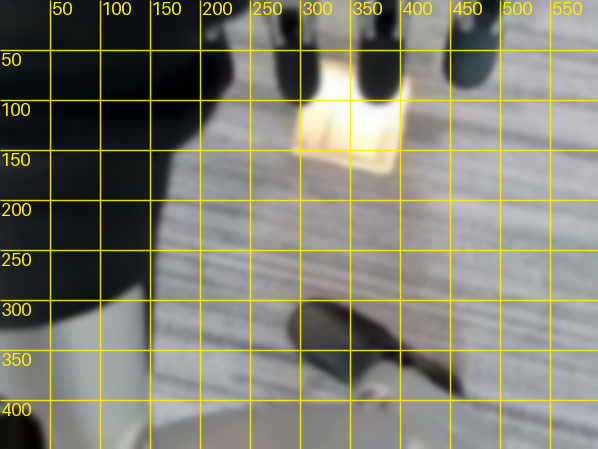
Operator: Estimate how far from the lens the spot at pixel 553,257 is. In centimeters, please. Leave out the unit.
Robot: 56.8
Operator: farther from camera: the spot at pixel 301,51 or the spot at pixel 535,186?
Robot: spot at pixel 535,186
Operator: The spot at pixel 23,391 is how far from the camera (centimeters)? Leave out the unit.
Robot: 6.7
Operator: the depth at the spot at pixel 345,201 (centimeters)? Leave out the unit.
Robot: 58.7
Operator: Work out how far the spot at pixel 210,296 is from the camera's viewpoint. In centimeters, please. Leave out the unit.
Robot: 58.8
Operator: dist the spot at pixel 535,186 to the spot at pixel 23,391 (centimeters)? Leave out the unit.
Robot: 57.3
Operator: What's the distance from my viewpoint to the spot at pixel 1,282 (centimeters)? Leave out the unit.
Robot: 6.1
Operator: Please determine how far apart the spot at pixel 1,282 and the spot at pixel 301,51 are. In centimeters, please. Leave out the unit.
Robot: 14.3
